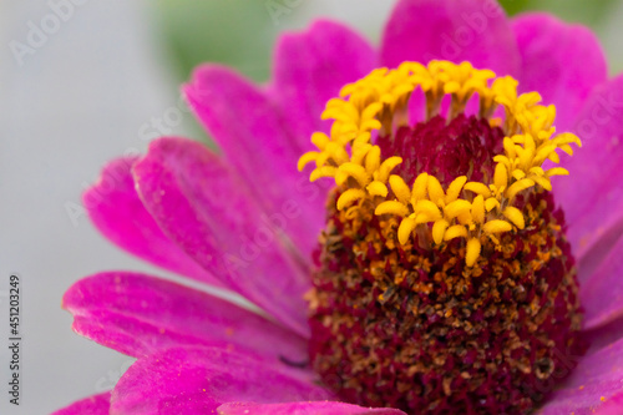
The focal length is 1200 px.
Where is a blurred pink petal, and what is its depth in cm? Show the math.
Position in the image: (170, 319)
Edge pixels: (65, 299), (304, 344)
Size in pixels = sqrt((304 - 65)**2 + (344 - 299)**2) = 243 px
Real size ~ 1.9 cm
Depth = focal length * real size / size in pixels = 1200 * 1.9 / 243 = 9.4 cm
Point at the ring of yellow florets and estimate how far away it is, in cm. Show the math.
Position in the image: (428, 191)
Edge pixels: (313, 138), (572, 153)
Size in pixels = sqrt((572 - 313)**2 + (153 - 138)**2) = 259 px
Real size ~ 2.0 cm
Depth = focal length * real size / size in pixels = 1200 * 2.0 / 259 = 9.3 cm
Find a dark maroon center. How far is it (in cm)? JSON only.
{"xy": [445, 148], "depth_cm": 9.1}
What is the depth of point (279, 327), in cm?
10.4
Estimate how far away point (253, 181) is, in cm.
10.8
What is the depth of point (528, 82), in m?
0.109
